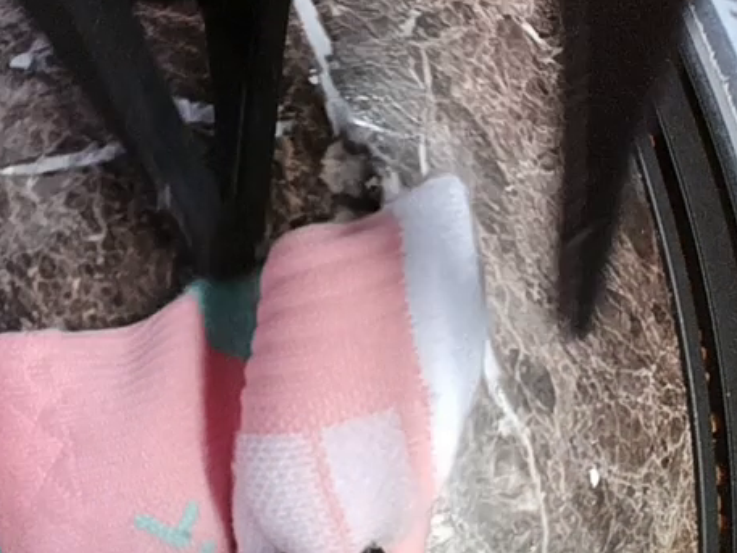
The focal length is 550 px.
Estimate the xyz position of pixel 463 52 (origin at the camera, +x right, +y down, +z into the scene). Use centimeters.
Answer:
(2.8, -6.4, 15.0)

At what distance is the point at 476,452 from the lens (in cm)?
12.7

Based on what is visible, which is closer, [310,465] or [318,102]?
[310,465]

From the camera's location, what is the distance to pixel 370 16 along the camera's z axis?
0.14 m

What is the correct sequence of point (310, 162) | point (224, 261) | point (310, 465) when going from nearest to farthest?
point (310, 465)
point (224, 261)
point (310, 162)

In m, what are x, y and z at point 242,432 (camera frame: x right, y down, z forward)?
(-0.020, 0.026, 0.087)

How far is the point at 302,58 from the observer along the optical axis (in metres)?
0.14

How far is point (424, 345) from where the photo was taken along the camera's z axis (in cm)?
8.7

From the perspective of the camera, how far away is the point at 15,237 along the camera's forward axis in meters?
0.11

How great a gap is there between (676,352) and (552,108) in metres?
0.08

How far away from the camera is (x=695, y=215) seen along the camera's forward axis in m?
0.17

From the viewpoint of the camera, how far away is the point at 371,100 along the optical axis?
0.14m

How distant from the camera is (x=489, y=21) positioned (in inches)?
6.14

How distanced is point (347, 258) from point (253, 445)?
0.109 ft

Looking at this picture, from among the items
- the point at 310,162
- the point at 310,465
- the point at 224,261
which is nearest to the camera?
the point at 310,465

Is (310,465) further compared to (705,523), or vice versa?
(705,523)

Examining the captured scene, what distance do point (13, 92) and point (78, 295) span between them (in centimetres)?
5.6

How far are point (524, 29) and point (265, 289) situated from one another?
12.5 centimetres

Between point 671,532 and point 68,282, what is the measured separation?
0.18 metres

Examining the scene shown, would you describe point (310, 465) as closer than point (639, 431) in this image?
Yes

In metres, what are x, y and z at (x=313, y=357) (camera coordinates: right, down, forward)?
(-0.008, 0.012, 0.083)

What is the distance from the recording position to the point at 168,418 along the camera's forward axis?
0.10 meters

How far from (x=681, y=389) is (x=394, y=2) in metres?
0.14
